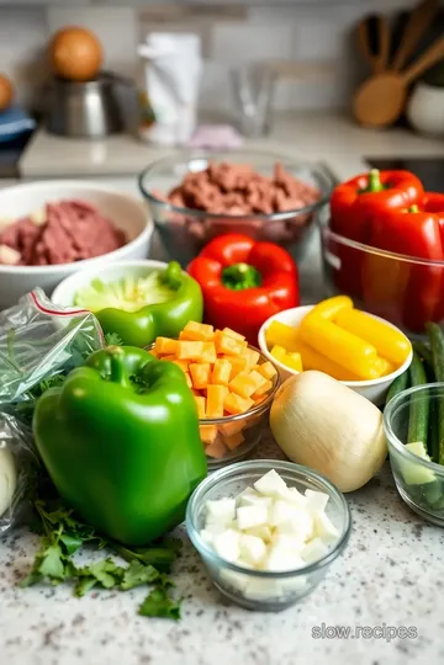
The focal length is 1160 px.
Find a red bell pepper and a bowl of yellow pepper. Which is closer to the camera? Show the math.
Red bell pepper: at (361, 217), depth ≈ 88.4 cm
Bowl of yellow pepper: at (337, 345), depth ≈ 77.4 cm
Comparison: 77.4 < 88.4
Closer to the camera: bowl of yellow pepper
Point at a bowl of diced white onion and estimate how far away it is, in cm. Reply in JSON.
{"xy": [268, 531], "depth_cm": 66.2}
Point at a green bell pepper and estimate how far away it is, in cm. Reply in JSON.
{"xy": [122, 442], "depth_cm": 66.6}
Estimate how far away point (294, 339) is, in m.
0.804
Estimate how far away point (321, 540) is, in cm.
66.2
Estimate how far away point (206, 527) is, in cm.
67.4
